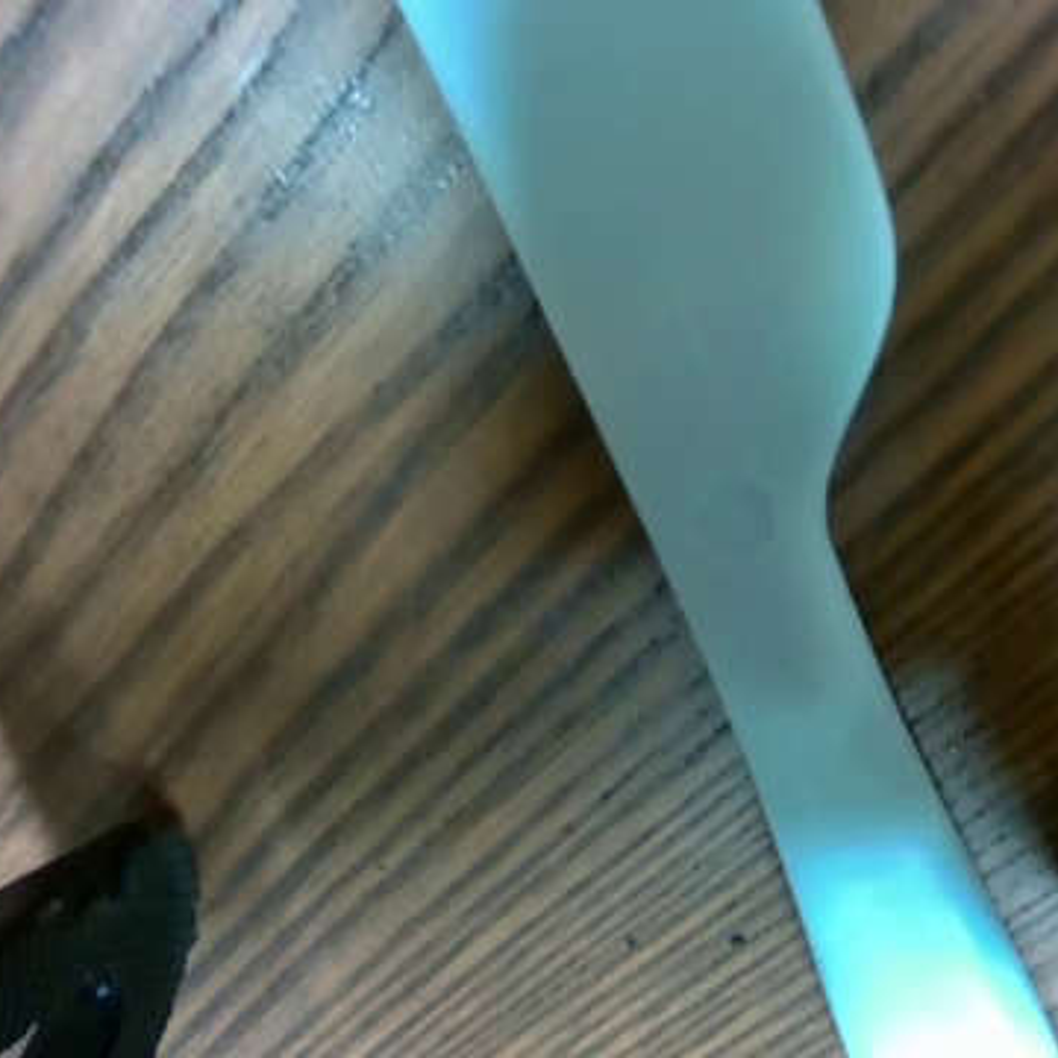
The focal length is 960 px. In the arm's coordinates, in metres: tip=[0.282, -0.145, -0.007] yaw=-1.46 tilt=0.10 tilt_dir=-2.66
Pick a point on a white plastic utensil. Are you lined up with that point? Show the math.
White plastic utensil: at (653, 113)
Where the gripper would land: (626, 863)
Gap right in the image ≈ 0.001 m
Gap up in the image ≈ 0.069 m
Image right, in the arm's axes = (cos(yaw), sin(yaw)) = (cos(-1.46), sin(-1.46)) = (0.111, -0.994)
Image up, in the arm's axes = (-sin(yaw), cos(yaw)) = (0.994, 0.111)
Move = gap right × image right + gap up × image up = 0.001 × (0.111, -0.994) + 0.069 × (0.994, 0.111) = (0.069, 0.007) m
New position = tip + move = (0.282, -0.145) + (0.069, 0.007) = (0.351, -0.138) m
Length of the move = √(0.069² + 0.007²) = 0.069 m
Lined up (within 0.02 m)? 0.069 ≥ 0.02, so no
